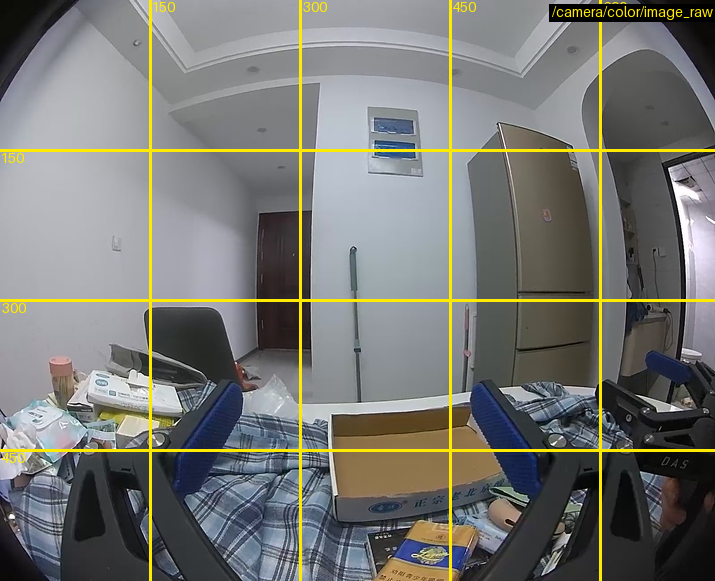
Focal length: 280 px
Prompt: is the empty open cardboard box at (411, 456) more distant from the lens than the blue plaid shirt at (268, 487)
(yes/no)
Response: yes

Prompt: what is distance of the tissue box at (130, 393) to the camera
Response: 303 mm

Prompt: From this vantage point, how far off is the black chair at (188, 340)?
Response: 842 mm

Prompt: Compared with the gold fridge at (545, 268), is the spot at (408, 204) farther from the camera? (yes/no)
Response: yes

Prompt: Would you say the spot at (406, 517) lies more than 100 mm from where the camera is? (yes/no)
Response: yes

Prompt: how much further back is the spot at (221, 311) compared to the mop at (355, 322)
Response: 1405 mm

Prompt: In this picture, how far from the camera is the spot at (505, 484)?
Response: 223 mm

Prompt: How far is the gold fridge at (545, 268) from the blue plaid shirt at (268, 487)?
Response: 1265 mm

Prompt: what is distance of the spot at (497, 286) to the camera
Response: 1235 mm

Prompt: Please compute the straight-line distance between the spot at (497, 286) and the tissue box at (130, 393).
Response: 1422 mm

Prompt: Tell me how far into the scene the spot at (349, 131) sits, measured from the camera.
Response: 1469 mm

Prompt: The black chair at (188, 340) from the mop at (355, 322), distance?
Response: 881 mm

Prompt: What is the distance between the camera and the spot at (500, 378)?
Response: 1183 mm

